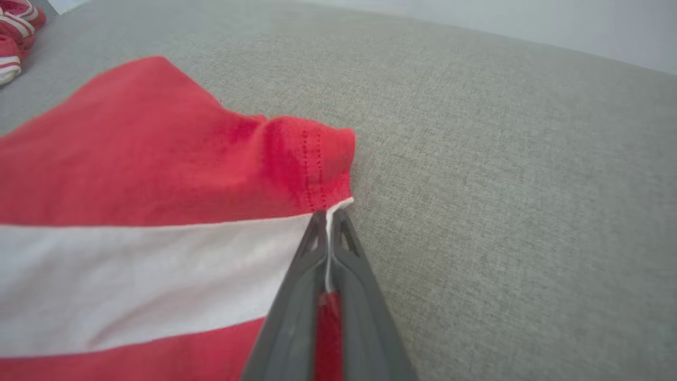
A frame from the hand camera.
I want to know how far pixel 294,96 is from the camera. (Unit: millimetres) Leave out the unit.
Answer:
164
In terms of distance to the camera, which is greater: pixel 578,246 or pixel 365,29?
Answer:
pixel 365,29
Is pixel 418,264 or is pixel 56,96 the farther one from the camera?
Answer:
pixel 56,96
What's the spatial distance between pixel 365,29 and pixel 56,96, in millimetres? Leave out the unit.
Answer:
258
